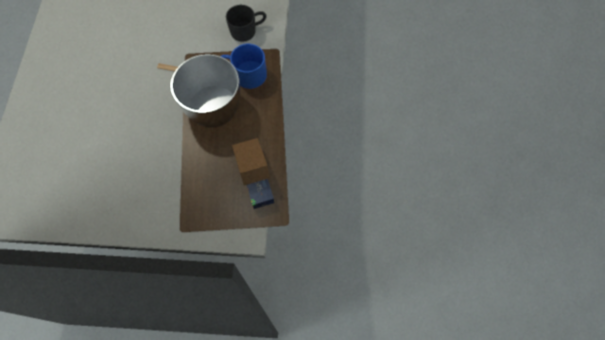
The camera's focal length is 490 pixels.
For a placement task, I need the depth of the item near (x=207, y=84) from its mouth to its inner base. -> 4 inches.
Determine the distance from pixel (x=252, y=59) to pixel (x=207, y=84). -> 6 inches.
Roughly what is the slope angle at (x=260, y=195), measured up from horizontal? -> 1 deg.
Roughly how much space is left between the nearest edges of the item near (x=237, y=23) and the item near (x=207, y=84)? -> 5 inches.
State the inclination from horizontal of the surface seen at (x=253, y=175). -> 63 deg.
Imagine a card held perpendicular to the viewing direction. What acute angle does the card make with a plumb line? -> 67 deg.
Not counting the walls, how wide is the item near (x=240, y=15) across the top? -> 3 inches.
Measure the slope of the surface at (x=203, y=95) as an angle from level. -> 1 deg.
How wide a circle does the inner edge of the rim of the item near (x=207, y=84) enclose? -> 6 inches.
